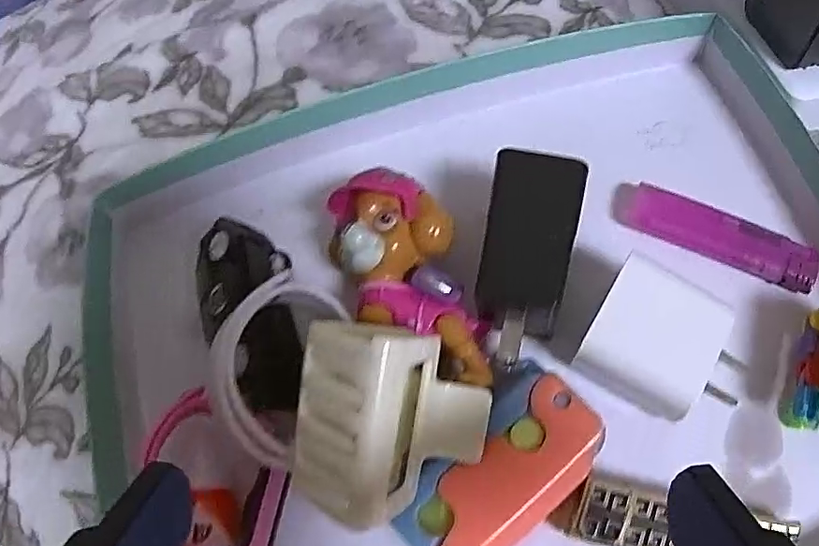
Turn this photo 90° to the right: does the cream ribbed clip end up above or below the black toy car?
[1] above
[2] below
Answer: 2
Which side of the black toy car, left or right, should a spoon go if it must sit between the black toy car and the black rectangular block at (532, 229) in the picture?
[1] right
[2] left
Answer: 1
